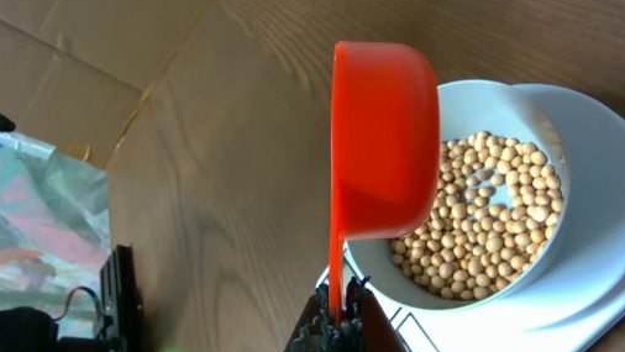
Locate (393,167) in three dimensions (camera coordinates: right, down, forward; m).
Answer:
(0.021, -0.002, 0.105)

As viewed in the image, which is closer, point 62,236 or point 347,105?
point 347,105

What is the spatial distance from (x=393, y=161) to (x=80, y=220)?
42.96 inches

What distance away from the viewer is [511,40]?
295mm

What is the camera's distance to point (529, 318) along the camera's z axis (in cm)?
18.8

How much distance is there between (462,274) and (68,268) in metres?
1.15

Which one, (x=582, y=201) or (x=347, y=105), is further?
(x=582, y=201)

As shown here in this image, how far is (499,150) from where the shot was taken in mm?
217

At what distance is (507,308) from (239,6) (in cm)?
67.7

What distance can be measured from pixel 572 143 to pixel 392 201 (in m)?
0.15

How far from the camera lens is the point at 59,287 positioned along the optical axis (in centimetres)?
109.9

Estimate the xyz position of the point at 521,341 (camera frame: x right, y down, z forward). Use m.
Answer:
(0.107, 0.085, 0.197)

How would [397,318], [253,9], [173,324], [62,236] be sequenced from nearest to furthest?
[397,318] → [173,324] → [253,9] → [62,236]

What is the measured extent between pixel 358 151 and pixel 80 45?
87.9 centimetres

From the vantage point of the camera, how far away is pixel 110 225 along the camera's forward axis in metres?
0.77

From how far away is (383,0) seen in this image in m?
0.43

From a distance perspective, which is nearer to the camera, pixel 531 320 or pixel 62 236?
pixel 531 320

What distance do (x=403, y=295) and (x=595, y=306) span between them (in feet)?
0.29

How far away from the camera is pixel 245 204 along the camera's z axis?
47.1 centimetres

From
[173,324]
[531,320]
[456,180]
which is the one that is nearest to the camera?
[531,320]

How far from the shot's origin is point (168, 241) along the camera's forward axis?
0.58m

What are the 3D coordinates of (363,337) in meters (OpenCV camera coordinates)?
(0.009, 0.029, 0.070)

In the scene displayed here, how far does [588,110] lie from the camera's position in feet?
0.66
